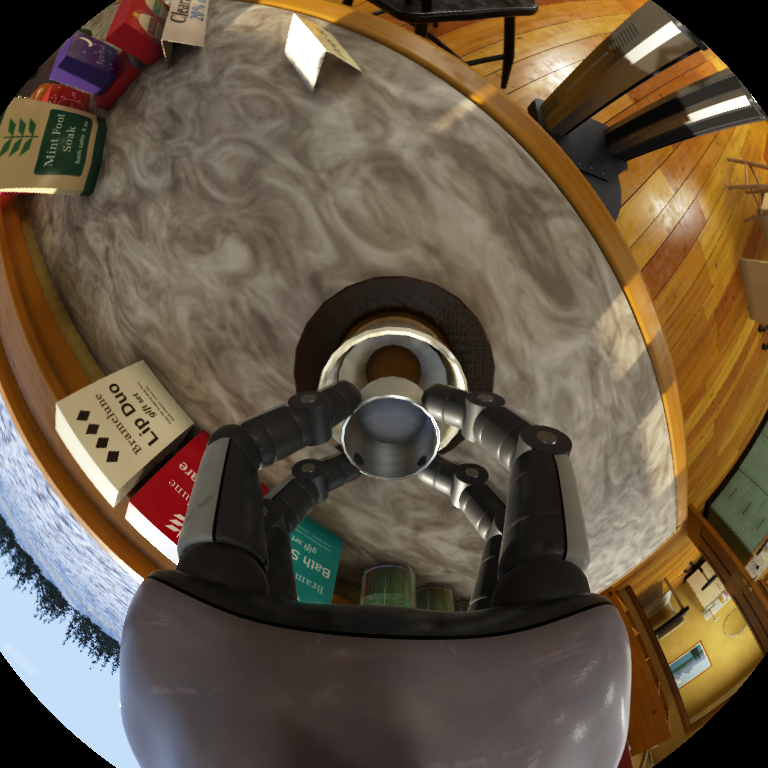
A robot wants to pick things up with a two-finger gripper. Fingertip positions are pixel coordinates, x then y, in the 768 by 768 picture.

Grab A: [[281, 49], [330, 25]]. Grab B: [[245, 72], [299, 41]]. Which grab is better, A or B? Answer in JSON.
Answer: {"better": "A", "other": "finger_hits_object"}

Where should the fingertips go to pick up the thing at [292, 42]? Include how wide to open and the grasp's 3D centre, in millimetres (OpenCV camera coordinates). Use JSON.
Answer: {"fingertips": [[279, 63], [350, 33]], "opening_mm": 75, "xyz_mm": [-66, -322, 120]}

